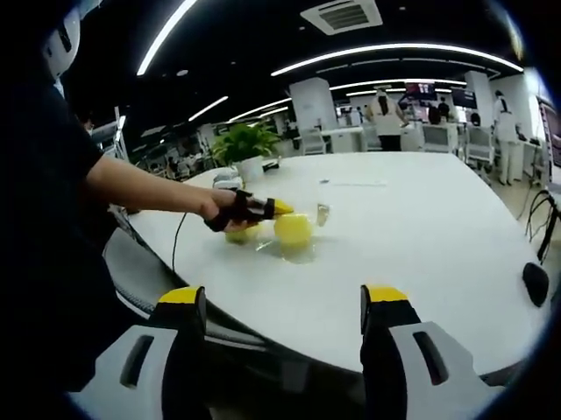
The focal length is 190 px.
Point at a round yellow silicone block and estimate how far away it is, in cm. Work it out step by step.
Location: (293, 227)
Edge pixels: (274, 229), (312, 229)
Span in pixels = 312 - 274 = 38 px
True span: about 7.9 cm
Depth = focal length * true span / span in pixels = 190 * 7.9 / 38 = 39.5 cm
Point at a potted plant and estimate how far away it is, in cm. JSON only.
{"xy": [242, 148], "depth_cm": 90.7}
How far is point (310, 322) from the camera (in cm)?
21.8
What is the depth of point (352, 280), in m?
0.27
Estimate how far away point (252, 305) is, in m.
0.27
